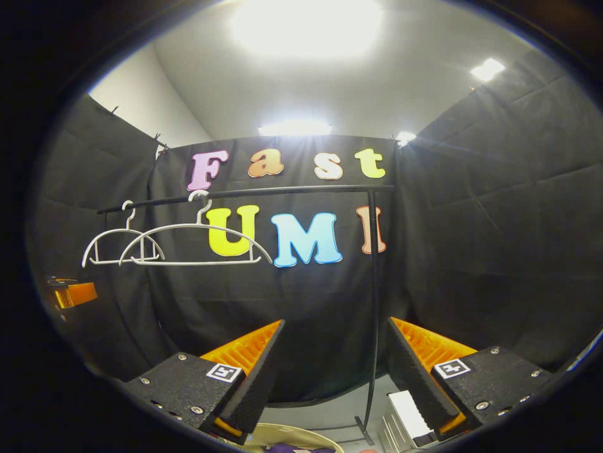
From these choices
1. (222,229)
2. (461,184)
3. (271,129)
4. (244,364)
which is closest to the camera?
(244,364)

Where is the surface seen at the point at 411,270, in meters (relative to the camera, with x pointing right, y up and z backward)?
(0.618, -0.290, -1.001)

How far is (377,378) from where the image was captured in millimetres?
922

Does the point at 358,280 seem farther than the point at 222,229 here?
Yes

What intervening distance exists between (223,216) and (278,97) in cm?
198.9

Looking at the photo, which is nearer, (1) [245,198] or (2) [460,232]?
(2) [460,232]

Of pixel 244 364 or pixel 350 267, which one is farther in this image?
pixel 350 267

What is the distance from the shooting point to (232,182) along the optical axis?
1.190 meters

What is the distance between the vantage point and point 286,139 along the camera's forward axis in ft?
4.210

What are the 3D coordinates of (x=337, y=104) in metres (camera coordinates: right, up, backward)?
(0.396, 1.842, -2.187)

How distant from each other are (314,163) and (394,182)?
53.6 cm

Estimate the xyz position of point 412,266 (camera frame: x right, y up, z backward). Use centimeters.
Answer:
(62.5, -25.9, -99.4)

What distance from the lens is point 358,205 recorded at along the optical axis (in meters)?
1.126

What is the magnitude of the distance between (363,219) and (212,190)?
3.083 feet

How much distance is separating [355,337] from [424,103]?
10.121ft

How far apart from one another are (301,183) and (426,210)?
0.736 meters

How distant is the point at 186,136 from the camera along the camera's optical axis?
2023 mm

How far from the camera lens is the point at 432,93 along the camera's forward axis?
5.300 feet

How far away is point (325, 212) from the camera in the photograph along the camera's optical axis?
3.632ft

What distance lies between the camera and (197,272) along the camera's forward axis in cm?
97.9

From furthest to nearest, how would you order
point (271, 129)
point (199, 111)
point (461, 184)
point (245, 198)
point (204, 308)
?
point (271, 129) > point (199, 111) > point (245, 198) > point (204, 308) > point (461, 184)

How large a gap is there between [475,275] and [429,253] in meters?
0.335

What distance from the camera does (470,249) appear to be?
602 mm
